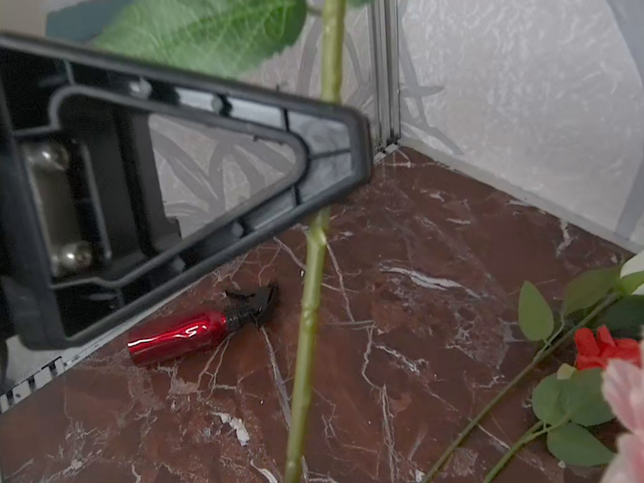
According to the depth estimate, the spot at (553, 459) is 0.417 m from the camera.
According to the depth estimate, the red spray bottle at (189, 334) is 0.530 m from the camera.
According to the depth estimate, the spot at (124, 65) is 0.092 m from the camera.
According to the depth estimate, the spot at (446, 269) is 0.588 m from the camera.
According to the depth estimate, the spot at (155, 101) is 0.097 m from the camera.
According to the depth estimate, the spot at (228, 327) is 0.544 m from the camera.
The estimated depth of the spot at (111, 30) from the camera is 0.117 m.
